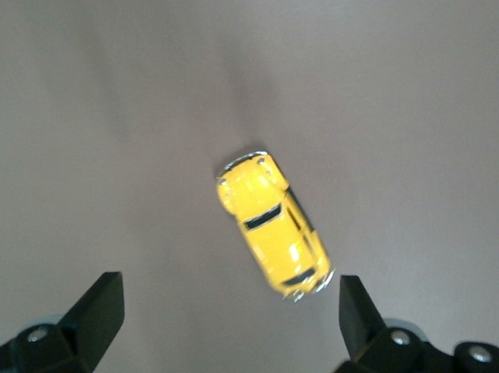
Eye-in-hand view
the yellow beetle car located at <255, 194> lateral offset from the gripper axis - Right: 0.9 centimeters
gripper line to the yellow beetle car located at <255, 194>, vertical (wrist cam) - Up: 1.9 centimeters
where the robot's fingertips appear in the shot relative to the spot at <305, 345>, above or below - Above
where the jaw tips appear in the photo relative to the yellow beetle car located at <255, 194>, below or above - Below
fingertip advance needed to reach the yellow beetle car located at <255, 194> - 9.0 centimeters
